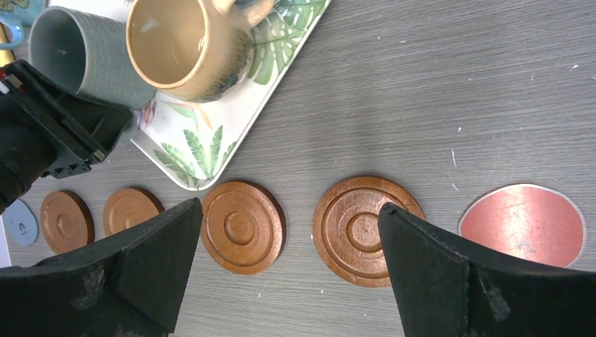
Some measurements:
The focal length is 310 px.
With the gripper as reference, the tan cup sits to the left.
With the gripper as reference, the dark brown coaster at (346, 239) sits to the right.
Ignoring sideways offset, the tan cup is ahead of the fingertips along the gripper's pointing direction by 21.4cm.
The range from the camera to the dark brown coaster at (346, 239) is 30.1cm.
